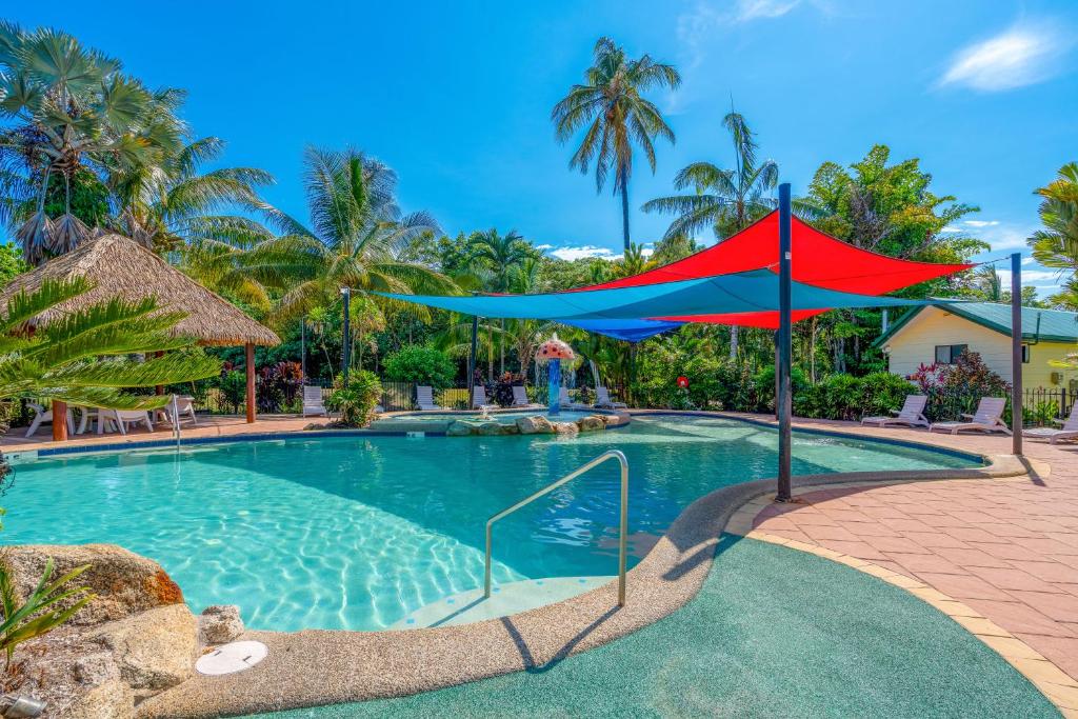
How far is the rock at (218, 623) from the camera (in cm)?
261.5
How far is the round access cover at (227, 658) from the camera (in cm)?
237.3
